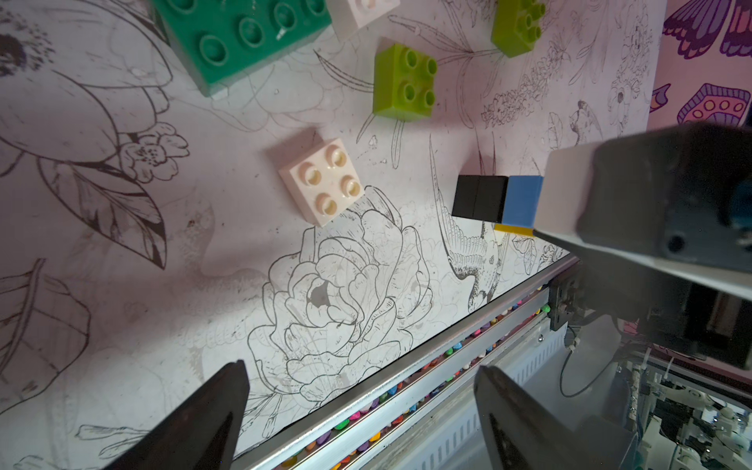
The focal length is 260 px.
how much the gripper must go left-right, up-down and front-back for touching the white brick, in meters? Roughly is fine.
Answer: Left by 0.02 m; up by 0.05 m; forward by 0.06 m.
